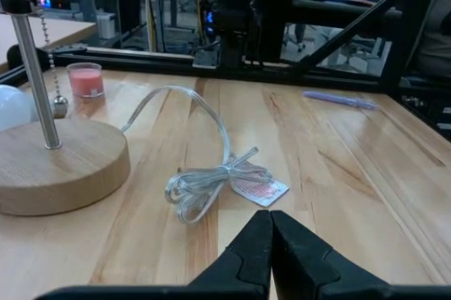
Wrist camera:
Operator question: how far should I jog the arm left/right and up/down to center on the bulb? In mm, please. Answer in a sentence.
Answer: The alignment correction needed for the bulb in the end effector's frame is 284mm left and 7mm up.
does the wooden disc fall within 400mm of gripper tips
Answer: yes
Along the approach axis only, how far from the fingertips to the bulb? In mm, please. Answer in a sentence.
Answer: The approach depth from the fingertips to the bulb is about 245mm.
